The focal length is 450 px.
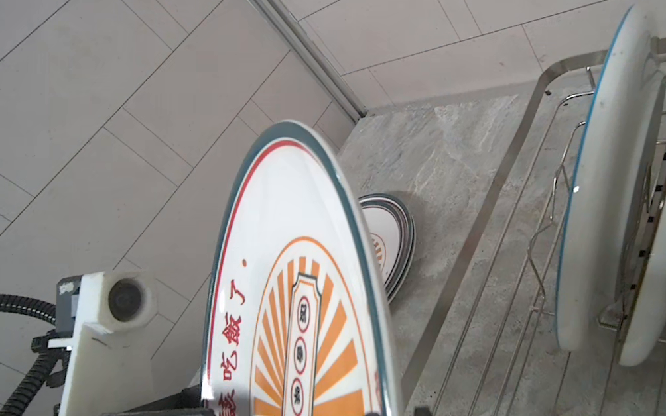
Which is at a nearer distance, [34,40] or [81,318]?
[81,318]

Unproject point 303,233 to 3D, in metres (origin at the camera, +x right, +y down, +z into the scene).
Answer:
(-0.009, 0.008, 0.161)

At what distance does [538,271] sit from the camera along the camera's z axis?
1.311 ft

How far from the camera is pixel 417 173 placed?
623 millimetres

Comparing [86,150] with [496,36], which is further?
[86,150]

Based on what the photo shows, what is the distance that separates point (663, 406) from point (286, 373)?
0.877ft

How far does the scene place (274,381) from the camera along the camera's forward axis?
184 millimetres

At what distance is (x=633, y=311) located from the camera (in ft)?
0.631

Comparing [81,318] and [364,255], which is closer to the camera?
[364,255]

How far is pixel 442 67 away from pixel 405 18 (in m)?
0.093

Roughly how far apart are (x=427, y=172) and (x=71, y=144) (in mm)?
492

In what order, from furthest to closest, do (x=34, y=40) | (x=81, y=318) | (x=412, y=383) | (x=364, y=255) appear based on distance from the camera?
(x=34, y=40), (x=412, y=383), (x=81, y=318), (x=364, y=255)

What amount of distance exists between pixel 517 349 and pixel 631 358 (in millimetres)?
160

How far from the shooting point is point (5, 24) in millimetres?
615

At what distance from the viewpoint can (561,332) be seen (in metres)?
0.233

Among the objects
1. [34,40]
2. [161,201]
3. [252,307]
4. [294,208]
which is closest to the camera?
[294,208]

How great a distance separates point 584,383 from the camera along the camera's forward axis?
32.0cm

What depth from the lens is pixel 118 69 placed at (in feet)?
2.245

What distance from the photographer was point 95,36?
2.186ft

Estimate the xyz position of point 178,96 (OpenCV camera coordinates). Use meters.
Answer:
(-0.239, -0.166, 0.731)

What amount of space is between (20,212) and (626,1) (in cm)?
77.6

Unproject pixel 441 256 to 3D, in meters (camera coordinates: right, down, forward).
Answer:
(0.125, 0.052, 0.497)

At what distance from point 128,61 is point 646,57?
2.225 ft
